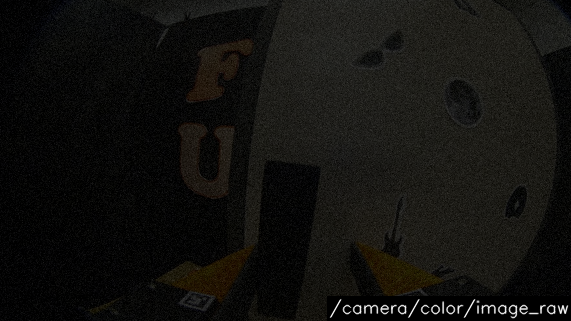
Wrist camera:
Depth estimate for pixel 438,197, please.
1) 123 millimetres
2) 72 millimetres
1
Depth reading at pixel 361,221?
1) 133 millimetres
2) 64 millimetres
1
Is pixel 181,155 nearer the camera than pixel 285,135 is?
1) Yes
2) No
2
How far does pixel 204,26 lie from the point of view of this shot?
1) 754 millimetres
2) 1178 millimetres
1
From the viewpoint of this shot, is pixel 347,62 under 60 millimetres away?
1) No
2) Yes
1
